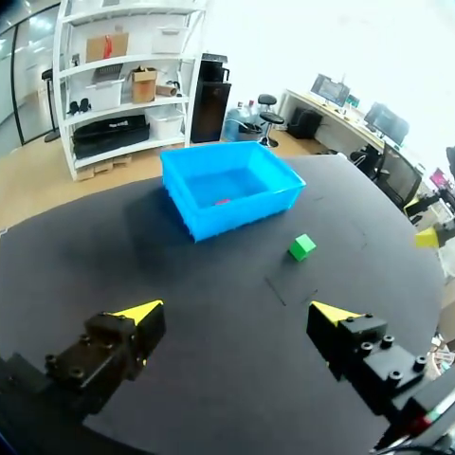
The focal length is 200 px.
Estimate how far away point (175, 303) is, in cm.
24.0
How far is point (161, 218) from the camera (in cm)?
32.4
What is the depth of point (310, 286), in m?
0.295
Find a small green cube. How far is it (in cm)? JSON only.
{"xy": [303, 245], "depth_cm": 31.0}
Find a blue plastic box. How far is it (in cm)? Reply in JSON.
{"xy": [223, 187], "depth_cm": 40.0}
